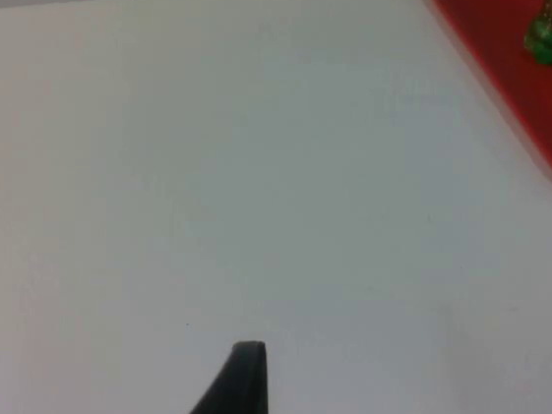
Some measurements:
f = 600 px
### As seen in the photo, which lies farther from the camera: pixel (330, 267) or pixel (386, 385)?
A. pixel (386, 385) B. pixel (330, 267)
B

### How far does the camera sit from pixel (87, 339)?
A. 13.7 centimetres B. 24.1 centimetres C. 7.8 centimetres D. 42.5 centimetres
D

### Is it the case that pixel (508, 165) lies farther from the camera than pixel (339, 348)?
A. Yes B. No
A

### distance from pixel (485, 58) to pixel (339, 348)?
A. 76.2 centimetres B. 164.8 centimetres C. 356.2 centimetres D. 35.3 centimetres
D

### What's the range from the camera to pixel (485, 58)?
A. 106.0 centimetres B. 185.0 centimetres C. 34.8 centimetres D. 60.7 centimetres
D

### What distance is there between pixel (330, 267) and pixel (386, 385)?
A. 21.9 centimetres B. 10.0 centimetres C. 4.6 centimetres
B

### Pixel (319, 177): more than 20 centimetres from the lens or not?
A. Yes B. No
A

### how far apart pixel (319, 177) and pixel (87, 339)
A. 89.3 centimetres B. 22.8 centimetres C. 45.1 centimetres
B

